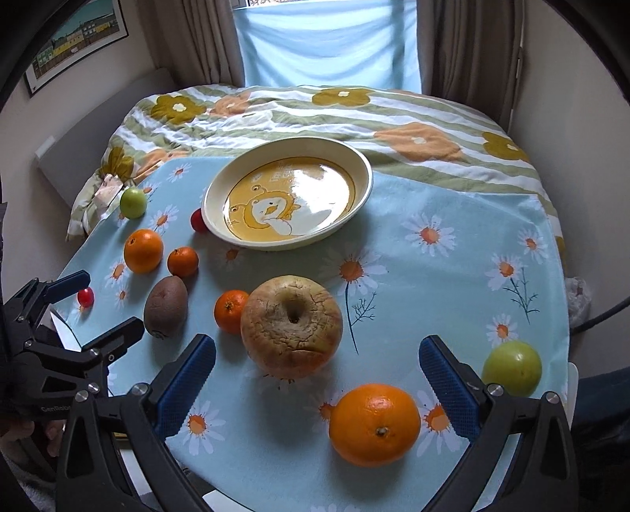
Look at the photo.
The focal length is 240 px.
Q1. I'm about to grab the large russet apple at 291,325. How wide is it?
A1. About 6.8 centimetres.

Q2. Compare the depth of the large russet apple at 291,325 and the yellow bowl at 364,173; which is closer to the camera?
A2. It's the large russet apple.

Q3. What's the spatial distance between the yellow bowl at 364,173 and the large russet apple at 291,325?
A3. Approximately 19.2 centimetres.

